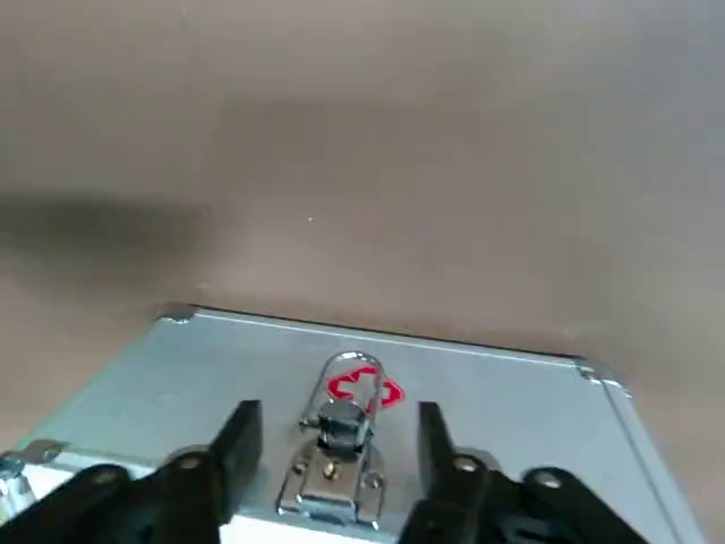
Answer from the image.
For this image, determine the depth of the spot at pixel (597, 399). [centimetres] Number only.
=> 19.2
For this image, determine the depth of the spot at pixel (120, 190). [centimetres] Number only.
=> 23.4
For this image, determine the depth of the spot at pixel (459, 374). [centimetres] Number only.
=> 20.5
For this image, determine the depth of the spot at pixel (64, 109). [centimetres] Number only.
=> 21.9
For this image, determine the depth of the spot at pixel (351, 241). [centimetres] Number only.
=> 22.6
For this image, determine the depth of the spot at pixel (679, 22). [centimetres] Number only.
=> 16.5
